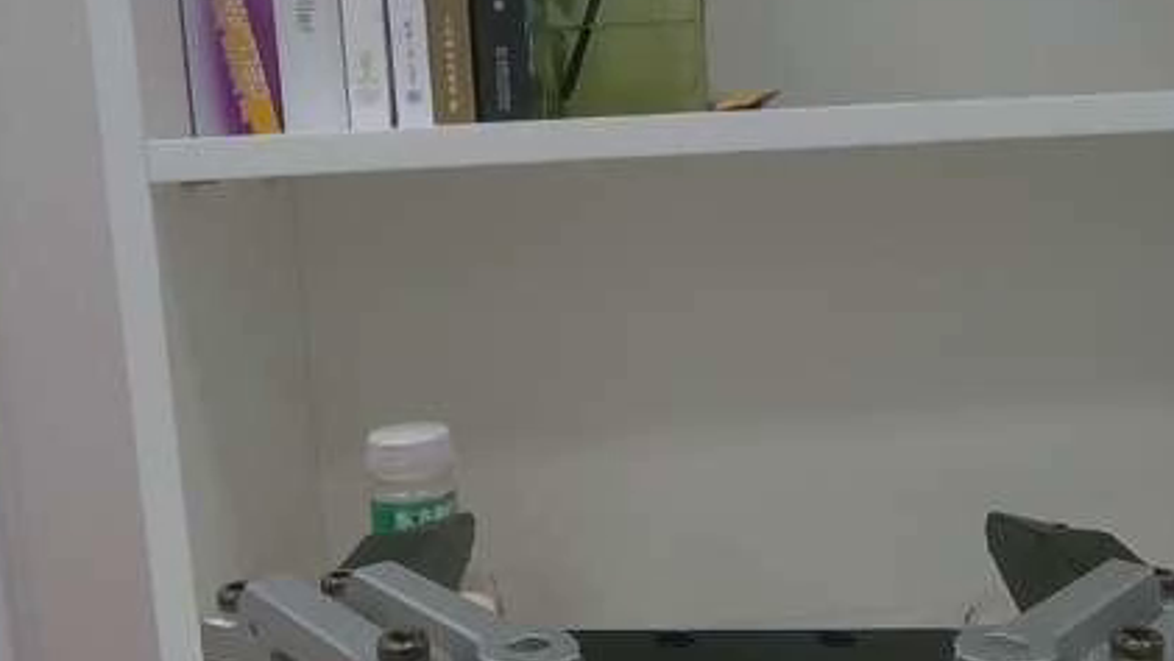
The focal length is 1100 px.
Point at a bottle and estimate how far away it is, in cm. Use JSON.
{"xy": [408, 461], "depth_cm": 51.4}
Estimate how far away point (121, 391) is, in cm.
72.1
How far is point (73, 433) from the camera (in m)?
0.73
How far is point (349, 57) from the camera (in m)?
0.52
